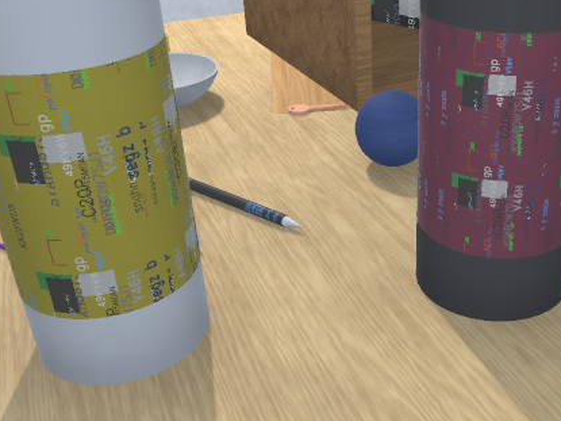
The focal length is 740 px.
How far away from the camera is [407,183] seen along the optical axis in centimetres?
53.0

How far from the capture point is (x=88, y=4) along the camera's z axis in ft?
0.951

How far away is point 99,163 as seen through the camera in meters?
0.316

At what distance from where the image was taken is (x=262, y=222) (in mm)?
497

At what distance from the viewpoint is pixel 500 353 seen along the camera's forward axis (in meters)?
0.360

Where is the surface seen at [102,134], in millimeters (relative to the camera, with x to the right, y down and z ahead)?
(-71, -30, 312)

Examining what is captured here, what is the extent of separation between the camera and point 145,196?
334 millimetres

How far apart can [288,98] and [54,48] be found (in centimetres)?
41.9

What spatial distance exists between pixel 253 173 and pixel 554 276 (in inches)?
10.06

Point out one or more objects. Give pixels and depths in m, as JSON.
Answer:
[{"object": "ball", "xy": [388, 127], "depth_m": 0.521}, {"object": "pen", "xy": [242, 203], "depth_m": 0.508}]

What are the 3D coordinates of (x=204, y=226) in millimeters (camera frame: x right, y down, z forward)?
(-49, 11, 498)

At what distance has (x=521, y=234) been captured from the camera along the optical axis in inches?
14.03

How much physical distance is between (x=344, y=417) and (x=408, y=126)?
250 mm

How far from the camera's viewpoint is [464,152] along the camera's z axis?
1.134ft
